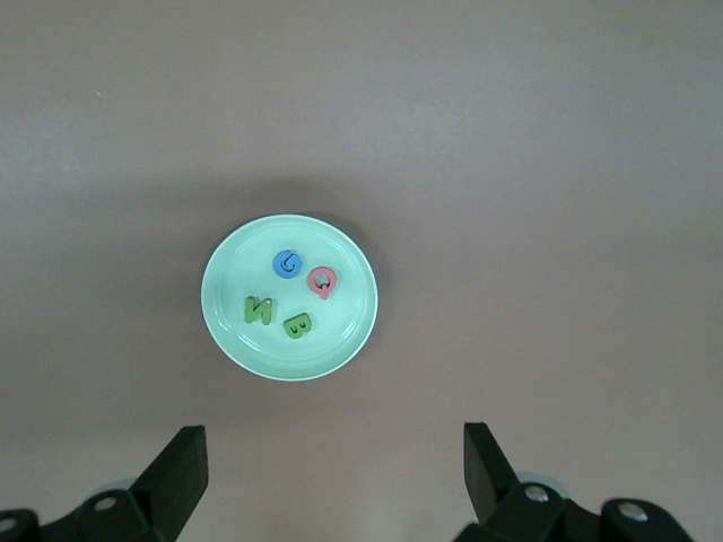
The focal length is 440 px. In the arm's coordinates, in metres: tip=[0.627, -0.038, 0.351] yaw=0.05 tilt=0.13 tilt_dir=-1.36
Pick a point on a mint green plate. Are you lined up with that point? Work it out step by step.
Mint green plate: at (240, 271)
Where the gripper would land: (344, 251)
Error right in the picture ≈ -0.121 m
Error up in the picture ≈ -0.021 m
Picture right, in the arm's axes = (cos(yaw), sin(yaw)) = (cos(0.05), sin(0.05)) = (0.999, 0.050)
Picture up, in the arm's axes = (-sin(yaw), cos(yaw)) = (-0.050, 0.999)
Move = error right * picture right + error up * picture up = -0.121 * (0.999, 0.050) + (-0.021) * (-0.050, 0.999) = (-0.120, -0.027) m
New position = tip + move = (0.627, -0.038) + (-0.120, -0.027) = (0.507, -0.065) m
Distance to move = sqrt((-0.120)^2 + (-0.027)^2) = 0.123 m
Lined up (within 0.02 m)? 0.123 >= 0.02, so no
